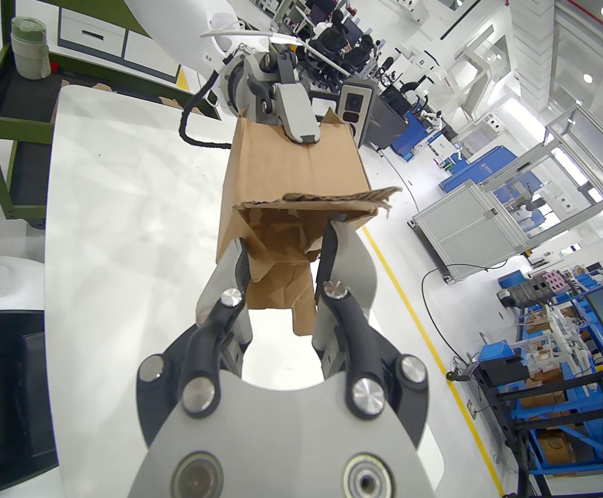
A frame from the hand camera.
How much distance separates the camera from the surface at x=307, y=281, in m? approx. 0.150 meters
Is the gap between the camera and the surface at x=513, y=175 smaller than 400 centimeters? yes
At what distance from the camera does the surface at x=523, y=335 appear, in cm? approx. 357.5 centimeters
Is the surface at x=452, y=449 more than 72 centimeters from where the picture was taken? yes
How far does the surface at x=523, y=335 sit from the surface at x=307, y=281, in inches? approx. 216.3 inches
